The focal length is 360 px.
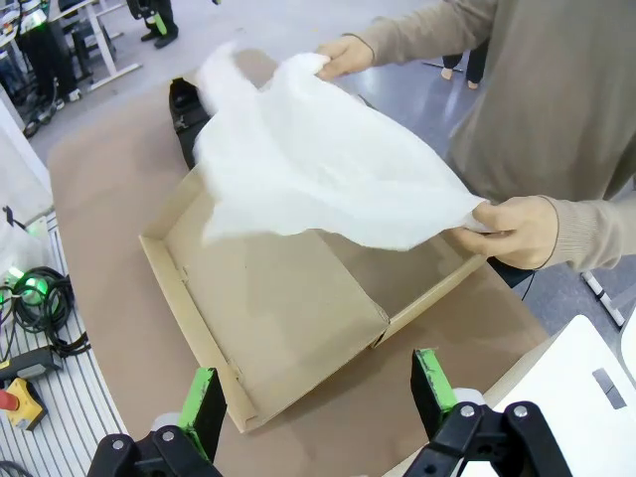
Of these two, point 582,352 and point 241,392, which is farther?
point 241,392

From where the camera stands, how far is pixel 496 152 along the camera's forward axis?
481 millimetres

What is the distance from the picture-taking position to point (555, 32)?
30.8 cm

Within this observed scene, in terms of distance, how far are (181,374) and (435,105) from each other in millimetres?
1849

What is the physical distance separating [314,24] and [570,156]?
2.262m

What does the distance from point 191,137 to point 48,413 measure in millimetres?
678

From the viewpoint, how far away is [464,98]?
1801 mm

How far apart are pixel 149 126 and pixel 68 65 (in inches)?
75.97

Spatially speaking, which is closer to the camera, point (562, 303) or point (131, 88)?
point (562, 303)

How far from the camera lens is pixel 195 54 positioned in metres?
2.111

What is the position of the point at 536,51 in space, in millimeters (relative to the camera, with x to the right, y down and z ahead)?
(280, -249, 344)

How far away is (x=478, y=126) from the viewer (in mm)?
493

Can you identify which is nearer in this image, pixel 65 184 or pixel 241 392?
pixel 241 392

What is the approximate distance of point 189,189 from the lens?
52.3cm

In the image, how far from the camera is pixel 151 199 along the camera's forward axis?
2.082 feet

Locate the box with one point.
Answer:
(277, 328)

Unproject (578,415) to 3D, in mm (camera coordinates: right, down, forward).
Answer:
(302, 189, 300)

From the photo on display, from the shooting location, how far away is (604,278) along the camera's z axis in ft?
3.505
